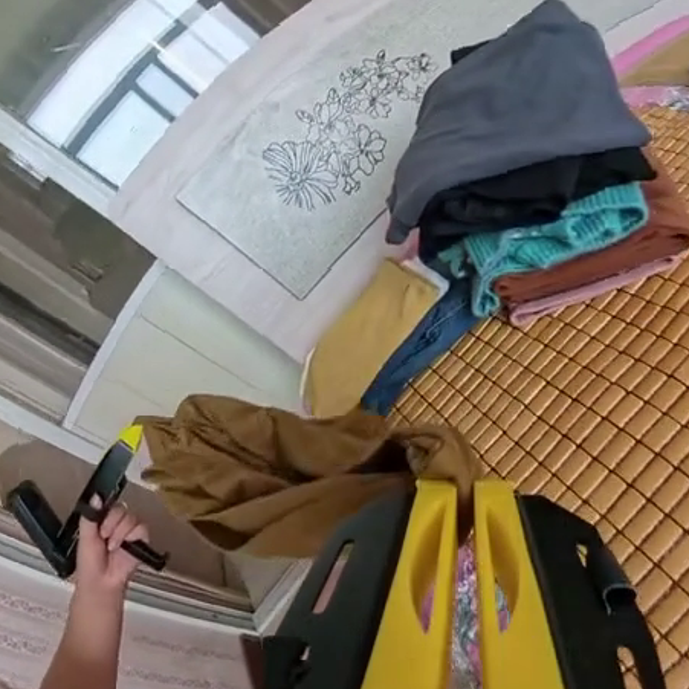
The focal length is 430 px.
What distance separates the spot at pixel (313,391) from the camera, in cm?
Around 101.1 cm.
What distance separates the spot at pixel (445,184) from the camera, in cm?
Around 55.3 cm.
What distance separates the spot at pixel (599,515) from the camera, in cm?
Around 35.6 cm.
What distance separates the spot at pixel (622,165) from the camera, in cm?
Around 47.4 cm.
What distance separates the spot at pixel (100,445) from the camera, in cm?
Around 122.4 cm.
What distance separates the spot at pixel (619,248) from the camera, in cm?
Around 54.3 cm.
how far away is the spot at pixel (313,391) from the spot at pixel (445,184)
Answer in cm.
Around 59.1 cm.
